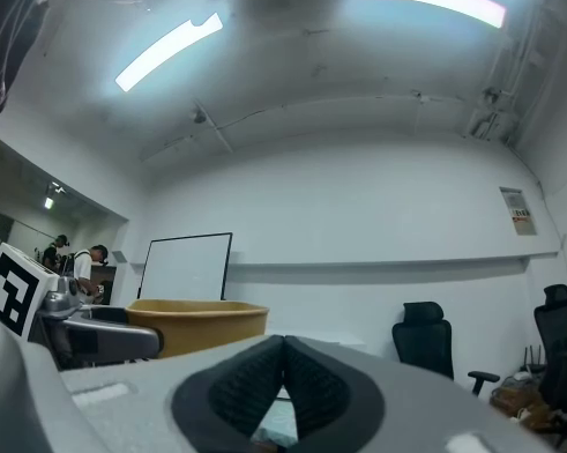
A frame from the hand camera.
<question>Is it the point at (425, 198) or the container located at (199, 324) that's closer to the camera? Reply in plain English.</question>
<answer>That's the container located at (199, 324).</answer>
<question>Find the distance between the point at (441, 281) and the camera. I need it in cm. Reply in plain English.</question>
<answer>Roughly 113 centimeters.</answer>
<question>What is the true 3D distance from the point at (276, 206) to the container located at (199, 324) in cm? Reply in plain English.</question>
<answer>They're about 163 centimeters apart.</answer>
